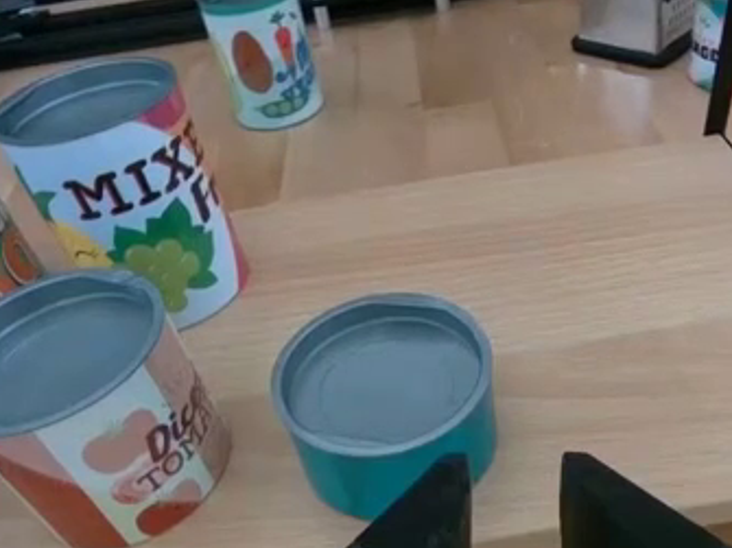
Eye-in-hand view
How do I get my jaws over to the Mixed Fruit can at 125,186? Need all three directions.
11.8 centimetres left, 2.9 centimetres up, 14.4 centimetres forward
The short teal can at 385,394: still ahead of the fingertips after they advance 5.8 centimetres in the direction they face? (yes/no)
yes
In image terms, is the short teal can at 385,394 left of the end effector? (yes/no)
yes
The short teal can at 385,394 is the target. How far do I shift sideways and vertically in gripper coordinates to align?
2.8 centimetres left, 2.5 centimetres down
